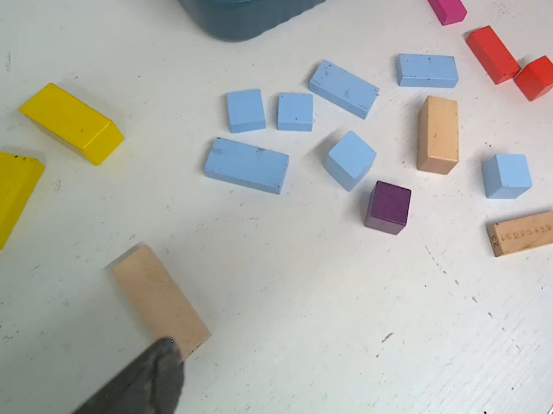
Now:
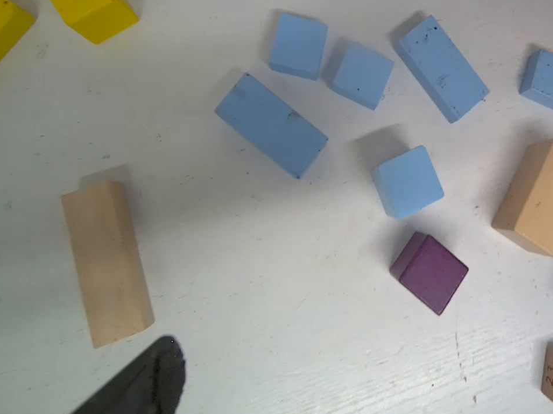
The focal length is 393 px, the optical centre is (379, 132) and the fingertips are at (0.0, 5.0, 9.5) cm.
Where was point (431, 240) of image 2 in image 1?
[379, 183]
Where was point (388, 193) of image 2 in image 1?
[341, 170]
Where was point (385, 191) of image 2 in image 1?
[339, 171]
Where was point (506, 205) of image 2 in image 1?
[419, 150]
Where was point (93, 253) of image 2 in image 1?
[149, 297]
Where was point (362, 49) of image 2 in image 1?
[289, 95]
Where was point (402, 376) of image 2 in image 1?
[403, 290]
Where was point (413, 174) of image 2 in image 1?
[352, 148]
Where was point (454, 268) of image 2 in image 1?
[400, 191]
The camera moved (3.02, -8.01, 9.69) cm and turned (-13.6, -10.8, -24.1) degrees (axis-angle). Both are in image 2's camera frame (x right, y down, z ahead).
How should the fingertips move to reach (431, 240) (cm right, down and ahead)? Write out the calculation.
Same point in image 1: (379, 183)
Lens distortion: small
With the camera's turn undone = (379, 183) rotated by (13.6, 10.8, 24.1) degrees = (450, 103)
Disparity in y = 103 - 240 = -137 px
Pixels from centre = 103 - 132 = -29 px
Depth = (focal length * move down - pixels from centre * move ahead) / disparity = (393 * (-8.01) - (-29) * 9.69) / (-137) = (-3147.93 - (-281.01)) / (-137) = -2866.92 / (-137) = 20.9 cm
Right of the camera ≈ 2.8 cm
Down from the camera ≈ 5.4 cm
Offset = (right, down, depth) - fingertips = (2.8, 5.4, 20.9) - (0.0, 5.0, 9.5) = (2.8, 0.4, 11.4) cm
Is that point where the fingertips would close? no
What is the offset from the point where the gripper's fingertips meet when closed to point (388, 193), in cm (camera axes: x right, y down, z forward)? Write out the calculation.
Same point in image 1: (341, 170)
Lens distortion: small
With the camera's turn undone = (341, 170) rotated by (13.6, 10.8, 24.1) degrees = (421, 75)
Disparity in y = 75 - 193 = -118 px
Pixels from centre = 75 - 132 = -57 px
Depth = (focal length * move down - pixels from centre * move ahead) / disparity = (393 * (-8.01) - (-57) * 9.69) / (-118) = (-3147.93 - (-552.33)) / (-118) = -2595.6 / (-118) = 22.0 cm
Right of the camera ≈ 0.5 cm
Down from the camera ≈ 3.2 cm
Offset = (right, down, depth) - fingertips = (0.5, 3.2, 22.0) - (0.0, 5.0, 9.5) = (0.5, -1.8, 12.5) cm
Is that point where the fingertips would close? no
